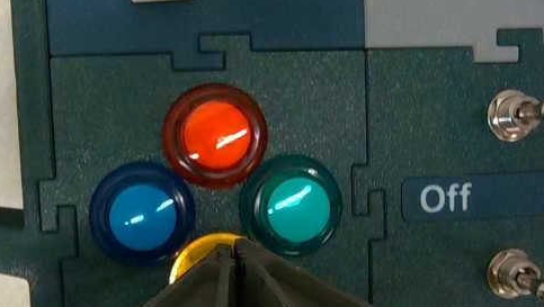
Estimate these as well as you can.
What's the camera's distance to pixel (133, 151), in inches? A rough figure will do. 6 in
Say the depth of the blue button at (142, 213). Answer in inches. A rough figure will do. 6 in
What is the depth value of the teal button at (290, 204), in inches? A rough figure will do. 6 in
